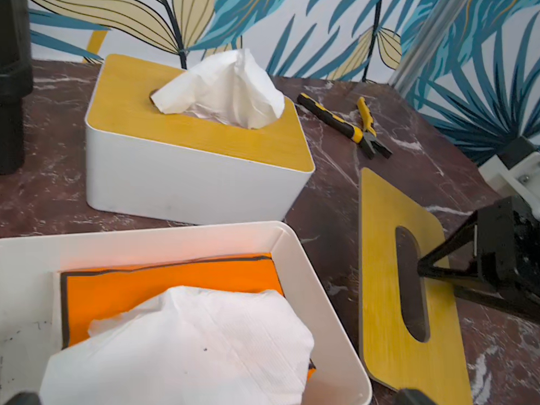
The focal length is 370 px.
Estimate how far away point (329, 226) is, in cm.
44.5
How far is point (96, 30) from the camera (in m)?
0.541
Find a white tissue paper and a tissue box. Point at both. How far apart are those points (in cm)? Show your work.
White tissue paper: pixel (193, 366), depth ≈ 20.4 cm
Tissue box: pixel (182, 168), depth ≈ 32.8 cm
Gap across the image ≈ 11.4 cm
Depth gap = 32.8 - 20.4 = 12.4 cm
Total distance = √(gap across the image² + depth gap²) = √(11.4² + 12.4²) = 16.8 cm
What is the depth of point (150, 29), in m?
0.571
